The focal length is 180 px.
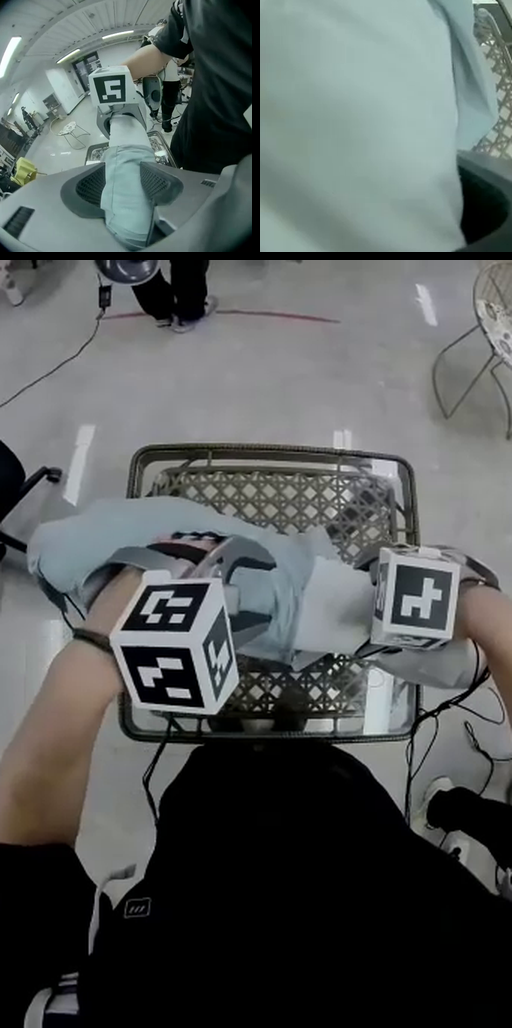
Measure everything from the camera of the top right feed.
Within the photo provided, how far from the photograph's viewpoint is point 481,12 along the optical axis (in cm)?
42.7

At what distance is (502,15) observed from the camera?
41.9 cm

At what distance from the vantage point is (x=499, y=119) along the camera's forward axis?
403mm

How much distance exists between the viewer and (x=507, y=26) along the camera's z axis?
1.364 feet

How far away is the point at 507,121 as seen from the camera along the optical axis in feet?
1.314
